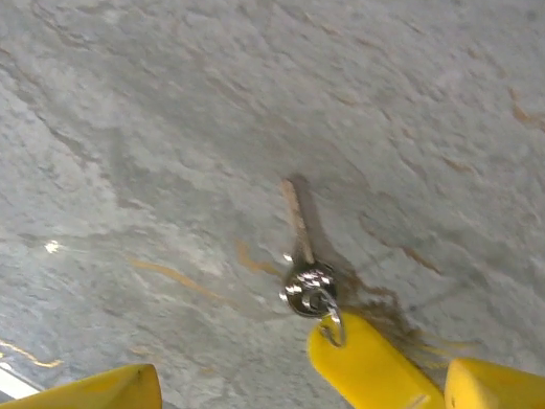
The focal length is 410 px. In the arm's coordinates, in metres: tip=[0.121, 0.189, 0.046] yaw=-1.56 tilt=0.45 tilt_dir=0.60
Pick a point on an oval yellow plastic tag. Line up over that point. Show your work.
Oval yellow plastic tag: at (384, 386)
Where the gripper would land: (326, 340)
Gap right in the picture ≈ 0.017 m
Gap up in the picture ≈ -0.012 m
Picture right, in the arm's axes = (cos(yaw), sin(yaw)) = (cos(-1.56), sin(-1.56)) = (0.011, -1.000)
Picture up, in the arm's axes = (-sin(yaw), cos(yaw)) = (1.000, 0.011)
Move = gap right × picture right + gap up × picture up = 0.017 × (0.011, -1.000) + (-0.012) × (1.000, 0.011) = (-0.012, -0.017) m
Goal = tip + move = (0.121, 0.189) + (-0.012, -0.017) = (0.109, 0.172) m
Distance to move = √((-0.012)² + (-0.017)²) = 0.021 m
Lined up already (within 0.02 m)? 0.021 ≥ 0.02, so no
